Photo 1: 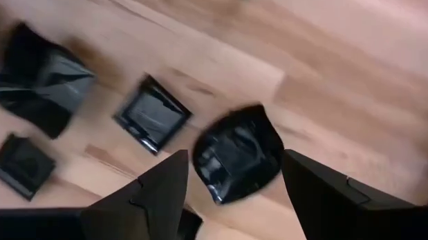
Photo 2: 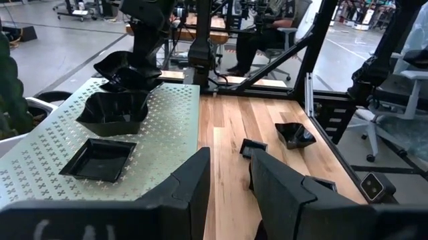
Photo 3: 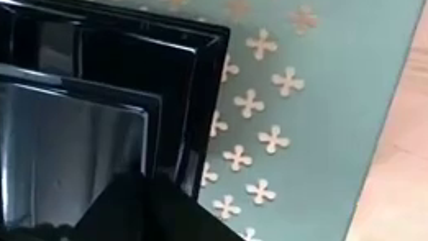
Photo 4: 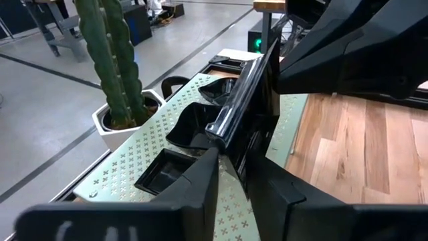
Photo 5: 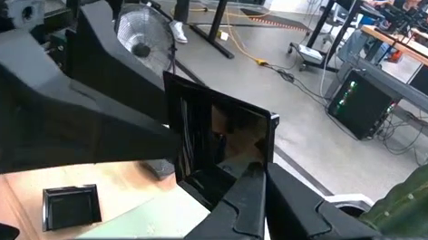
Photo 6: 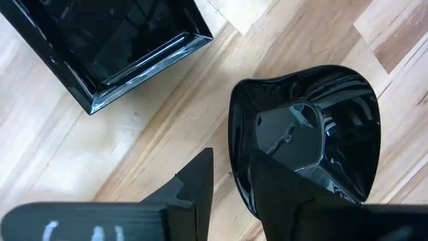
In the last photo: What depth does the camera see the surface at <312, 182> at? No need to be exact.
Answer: Around 7 centimeters.
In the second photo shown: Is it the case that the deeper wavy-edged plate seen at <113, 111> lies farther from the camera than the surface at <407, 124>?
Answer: no
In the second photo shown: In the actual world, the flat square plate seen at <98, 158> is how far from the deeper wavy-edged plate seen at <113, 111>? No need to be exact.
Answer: My estimate is 10 centimeters.
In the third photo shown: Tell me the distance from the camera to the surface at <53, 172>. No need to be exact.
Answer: Roughly 13 centimeters.
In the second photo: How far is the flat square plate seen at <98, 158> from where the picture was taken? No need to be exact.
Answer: 26 centimeters from the camera.
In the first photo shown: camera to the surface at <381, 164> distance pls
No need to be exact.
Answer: Roughly 23 centimeters.
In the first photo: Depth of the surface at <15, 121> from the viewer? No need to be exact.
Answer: The camera is 26 centimeters from the surface at <15, 121>.
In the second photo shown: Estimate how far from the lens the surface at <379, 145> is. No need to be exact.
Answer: Roughly 200 centimeters.
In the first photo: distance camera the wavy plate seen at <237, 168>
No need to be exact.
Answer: Somewhere near 23 centimeters.
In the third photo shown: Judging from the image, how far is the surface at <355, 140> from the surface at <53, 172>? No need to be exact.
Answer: Around 7 centimeters, point to point.
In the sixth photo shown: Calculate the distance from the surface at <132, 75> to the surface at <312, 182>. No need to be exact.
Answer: About 9 centimeters, straight-line.
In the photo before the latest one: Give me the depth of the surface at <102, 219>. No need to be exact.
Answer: Somewhere near 39 centimeters.
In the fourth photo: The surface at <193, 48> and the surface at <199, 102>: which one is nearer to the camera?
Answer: Going with the surface at <199, 102>.
